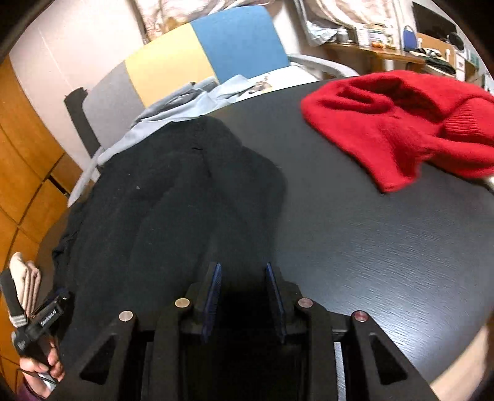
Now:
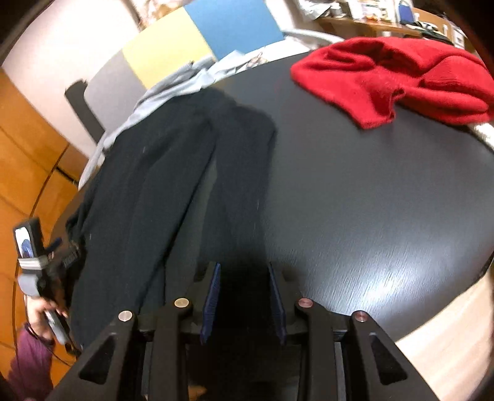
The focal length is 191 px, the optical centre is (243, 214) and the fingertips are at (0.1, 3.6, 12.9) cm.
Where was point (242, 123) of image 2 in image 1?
[244, 164]
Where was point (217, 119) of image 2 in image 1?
[216, 157]
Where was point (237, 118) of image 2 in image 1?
[240, 159]
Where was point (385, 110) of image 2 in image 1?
[410, 170]
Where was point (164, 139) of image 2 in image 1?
[159, 170]
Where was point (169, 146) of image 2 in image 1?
[166, 178]
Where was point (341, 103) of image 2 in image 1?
[360, 156]
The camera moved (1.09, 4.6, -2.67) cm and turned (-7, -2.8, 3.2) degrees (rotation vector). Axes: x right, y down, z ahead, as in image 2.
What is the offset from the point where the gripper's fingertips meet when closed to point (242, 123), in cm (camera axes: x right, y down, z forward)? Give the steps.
In image 1: (244, 164)
Lens distortion: too large to triangulate
Estimated depth ≈ 22.9 cm
Right of the camera ≈ -0.2 cm
Down from the camera ≈ -11.8 cm
Offset = (right, down, depth) - fingertips = (-0.2, -11.8, 22.9) - (0.1, 3.6, 12.9) = (-0.3, -15.4, 10.0) cm
Between the fingers? no
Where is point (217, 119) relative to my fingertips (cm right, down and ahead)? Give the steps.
In image 1: (216, 157)
Lens distortion: too large to triangulate
Estimated depth ≈ 25.1 cm
Right of the camera ≈ -3.7 cm
Down from the camera ≈ -13.8 cm
Offset = (right, down, depth) - fingertips = (-3.7, -13.8, 25.1) - (0.1, 3.6, 12.9) = (-3.8, -17.4, 12.2) cm
Between the fingers? no
